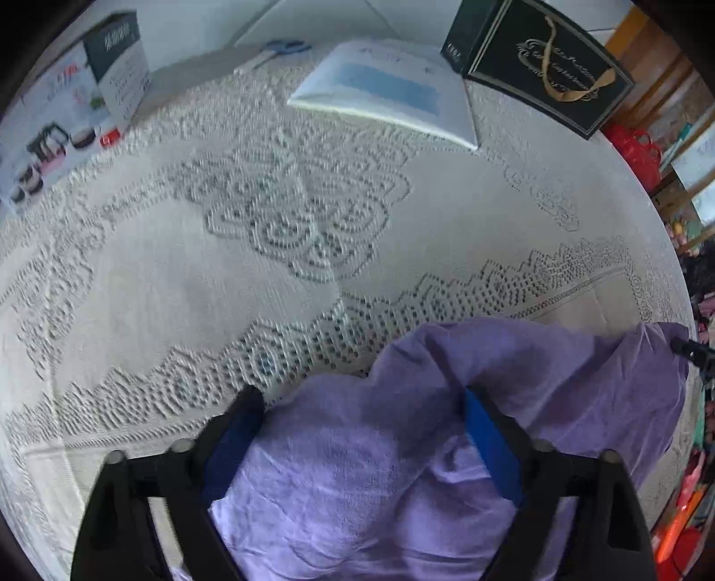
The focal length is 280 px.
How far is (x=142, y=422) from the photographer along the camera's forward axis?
124 mm

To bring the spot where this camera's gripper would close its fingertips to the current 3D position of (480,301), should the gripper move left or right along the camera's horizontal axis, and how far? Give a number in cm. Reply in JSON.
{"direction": "right", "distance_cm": 8.4}

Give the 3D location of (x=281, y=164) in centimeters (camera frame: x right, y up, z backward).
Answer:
(-6.2, 11.3, -18.5)

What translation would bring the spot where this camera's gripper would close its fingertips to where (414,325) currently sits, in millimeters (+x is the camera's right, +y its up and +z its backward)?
(34, 26, -40)

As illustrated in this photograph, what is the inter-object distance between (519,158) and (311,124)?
0.745 ft

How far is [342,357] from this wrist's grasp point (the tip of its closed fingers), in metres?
0.03

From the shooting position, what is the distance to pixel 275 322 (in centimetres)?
15.6

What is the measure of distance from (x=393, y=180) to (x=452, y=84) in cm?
23.0

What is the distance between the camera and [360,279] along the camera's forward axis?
17.2 centimetres

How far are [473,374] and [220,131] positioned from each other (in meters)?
0.27

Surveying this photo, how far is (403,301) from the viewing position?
0.17 metres

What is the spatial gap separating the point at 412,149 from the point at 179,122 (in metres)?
0.24

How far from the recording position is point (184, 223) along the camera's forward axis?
0.527 feet

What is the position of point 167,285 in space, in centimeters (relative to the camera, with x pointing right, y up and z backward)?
(-12.8, 1.7, -14.9)

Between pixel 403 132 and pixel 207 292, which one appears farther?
pixel 403 132

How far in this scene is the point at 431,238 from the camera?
0.19 metres

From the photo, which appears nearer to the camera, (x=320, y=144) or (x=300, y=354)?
(x=300, y=354)

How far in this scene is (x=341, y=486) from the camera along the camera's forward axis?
0.09 m

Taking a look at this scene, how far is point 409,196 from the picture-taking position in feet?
0.64

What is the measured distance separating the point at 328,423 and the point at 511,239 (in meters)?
0.20

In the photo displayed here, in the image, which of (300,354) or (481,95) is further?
(481,95)

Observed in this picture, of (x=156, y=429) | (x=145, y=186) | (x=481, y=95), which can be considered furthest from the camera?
(x=481, y=95)

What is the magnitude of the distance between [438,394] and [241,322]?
0.12m

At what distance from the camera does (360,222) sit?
182mm

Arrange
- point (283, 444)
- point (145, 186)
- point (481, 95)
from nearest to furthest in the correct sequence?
1. point (283, 444)
2. point (145, 186)
3. point (481, 95)

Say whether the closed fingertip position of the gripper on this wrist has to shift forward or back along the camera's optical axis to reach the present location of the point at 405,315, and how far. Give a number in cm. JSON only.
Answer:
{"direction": "forward", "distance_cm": 4.0}

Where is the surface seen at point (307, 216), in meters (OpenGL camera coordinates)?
(-0.036, 0.064, -0.177)
